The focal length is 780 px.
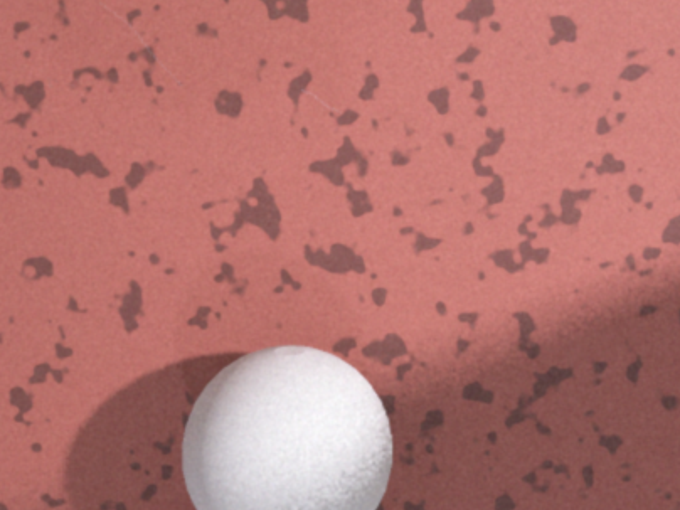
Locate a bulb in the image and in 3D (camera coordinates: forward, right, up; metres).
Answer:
(286, 462), at (0.168, -0.011, -0.045)

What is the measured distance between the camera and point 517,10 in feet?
0.65

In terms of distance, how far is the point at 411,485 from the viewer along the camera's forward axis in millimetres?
221

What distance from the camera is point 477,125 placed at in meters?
0.20

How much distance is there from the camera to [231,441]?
0.17m

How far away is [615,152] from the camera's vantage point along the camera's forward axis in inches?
7.92

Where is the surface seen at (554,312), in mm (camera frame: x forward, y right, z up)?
(210, 58, -16)

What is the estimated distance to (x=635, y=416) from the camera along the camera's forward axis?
0.700 ft

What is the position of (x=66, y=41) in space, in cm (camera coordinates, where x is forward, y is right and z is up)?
(20.5, -7.1, 5.6)

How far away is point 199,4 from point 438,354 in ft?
0.37

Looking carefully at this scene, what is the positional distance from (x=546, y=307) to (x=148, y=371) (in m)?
0.11

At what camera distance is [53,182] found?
0.21 meters

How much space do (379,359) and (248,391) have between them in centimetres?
5.0

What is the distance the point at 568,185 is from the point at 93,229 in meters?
0.13

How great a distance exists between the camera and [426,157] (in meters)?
0.20
